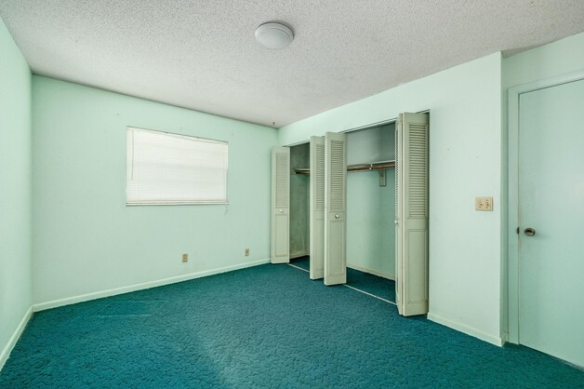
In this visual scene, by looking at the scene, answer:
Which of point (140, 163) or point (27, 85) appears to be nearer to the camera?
point (27, 85)

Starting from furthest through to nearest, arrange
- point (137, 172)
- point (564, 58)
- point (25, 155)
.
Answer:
point (137, 172) → point (25, 155) → point (564, 58)

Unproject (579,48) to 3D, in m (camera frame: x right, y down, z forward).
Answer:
(2.19, -1.11, 2.03)

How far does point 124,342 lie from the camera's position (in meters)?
2.21

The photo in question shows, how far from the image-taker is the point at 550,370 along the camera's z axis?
1.93 meters

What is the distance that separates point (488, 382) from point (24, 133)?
430 cm

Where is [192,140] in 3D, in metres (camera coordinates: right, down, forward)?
(-1.47, -0.79, 3.91)

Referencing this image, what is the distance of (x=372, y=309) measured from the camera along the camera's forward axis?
2.88m

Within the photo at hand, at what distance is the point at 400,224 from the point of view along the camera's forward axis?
2749mm

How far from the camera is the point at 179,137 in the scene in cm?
377

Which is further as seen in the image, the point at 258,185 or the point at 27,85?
the point at 258,185

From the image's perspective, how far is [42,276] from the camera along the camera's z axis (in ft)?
9.13

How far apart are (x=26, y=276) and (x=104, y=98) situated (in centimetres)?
207

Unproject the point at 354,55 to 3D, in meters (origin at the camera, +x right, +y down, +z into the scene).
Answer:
(0.56, -1.24, 2.37)

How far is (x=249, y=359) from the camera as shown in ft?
6.59

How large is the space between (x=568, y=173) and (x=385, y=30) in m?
1.81

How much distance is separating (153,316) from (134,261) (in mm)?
980

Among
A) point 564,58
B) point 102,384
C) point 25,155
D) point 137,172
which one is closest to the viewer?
point 102,384

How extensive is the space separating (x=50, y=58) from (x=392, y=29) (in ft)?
9.84

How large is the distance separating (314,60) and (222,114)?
6.77 feet

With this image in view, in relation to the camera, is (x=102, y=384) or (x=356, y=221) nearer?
(x=102, y=384)

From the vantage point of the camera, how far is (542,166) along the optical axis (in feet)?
7.19

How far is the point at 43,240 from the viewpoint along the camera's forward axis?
9.13ft
